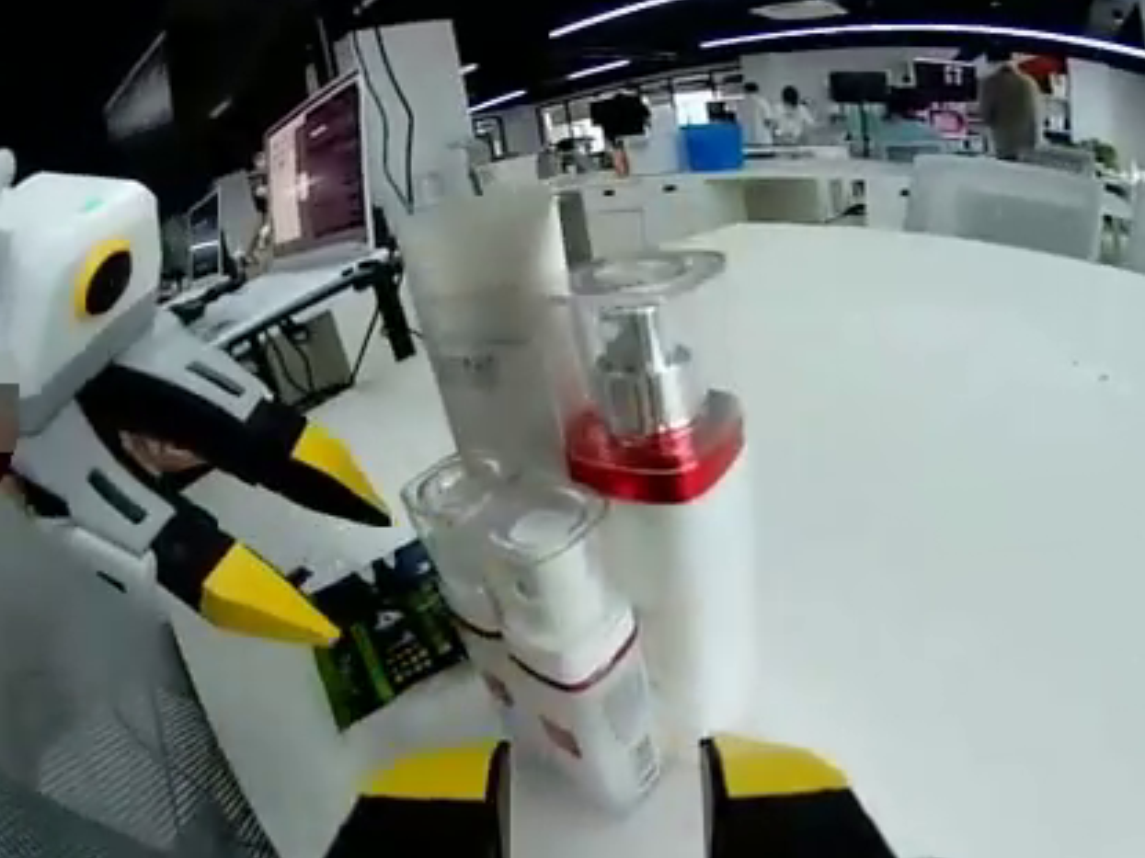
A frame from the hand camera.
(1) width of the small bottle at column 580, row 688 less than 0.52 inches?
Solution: No.
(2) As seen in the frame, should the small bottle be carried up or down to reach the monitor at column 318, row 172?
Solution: Up.
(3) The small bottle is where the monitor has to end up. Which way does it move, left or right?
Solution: Right.
